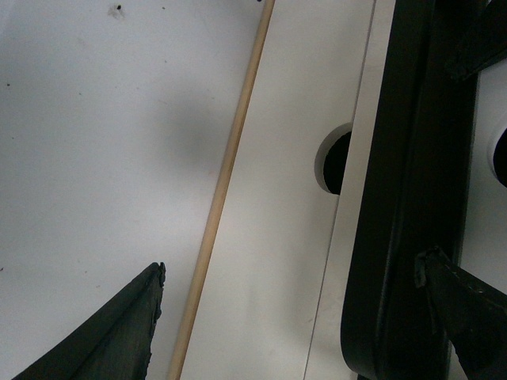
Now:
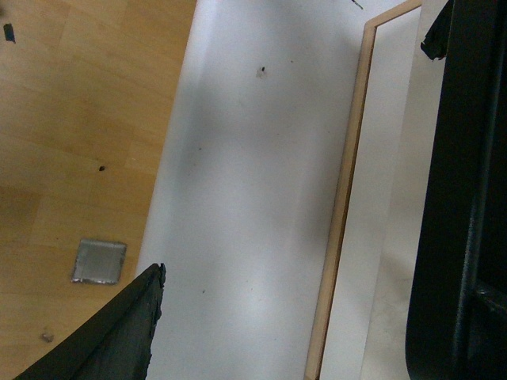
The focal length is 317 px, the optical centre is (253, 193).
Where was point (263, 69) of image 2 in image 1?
[119, 7]
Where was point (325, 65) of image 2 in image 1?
[210, 21]
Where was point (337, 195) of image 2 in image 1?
[221, 171]
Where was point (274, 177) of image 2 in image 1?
[129, 139]
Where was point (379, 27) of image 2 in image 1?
out of view
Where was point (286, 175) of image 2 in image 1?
[147, 139]
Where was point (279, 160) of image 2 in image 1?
[137, 119]
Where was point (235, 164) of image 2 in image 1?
[68, 115]
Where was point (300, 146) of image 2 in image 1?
[170, 108]
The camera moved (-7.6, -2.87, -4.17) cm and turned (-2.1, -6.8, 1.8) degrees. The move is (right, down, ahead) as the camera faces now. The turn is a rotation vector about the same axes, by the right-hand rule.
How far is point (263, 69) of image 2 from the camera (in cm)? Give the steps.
Match in image 1: (119, 7)
Lens distortion: small
Without the rotation = (119, 7) rotated by (2.1, 6.8, -1.8) degrees = (153, 3)
Disparity in x = 153 − 263 = -110 px
Pixels from centre = 153 − 253 = -100 px
Depth = (focal length × move right − pixels from centre × move ahead) ÷ disparity = (317 × (-7.6) − (-100) × (-4.17)) ÷ (-110) = (-2409.2 − 417) ÷ (-110) = -2826.2 ÷ (-110) = 25.7 cm
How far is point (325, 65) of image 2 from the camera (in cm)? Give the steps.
Match in image 1: (210, 21)
Lens distortion: small
Without the rotation = (210, 21) rotated by (2.1, 6.8, -1.8) degrees = (242, 8)
Disparity in x = 242 − 325 = -83 px
Pixels from centre = 242 − 253 = -11 px
Depth = (focal length × move right − pixels from centre × move ahead) ÷ disparity = (317 × (-7.6) − (-11) × (-4.17)) ÷ (-83) = (-2409.2 − 45.87) ÷ (-83) = -2455.07 ÷ (-83) = 29.6 cm
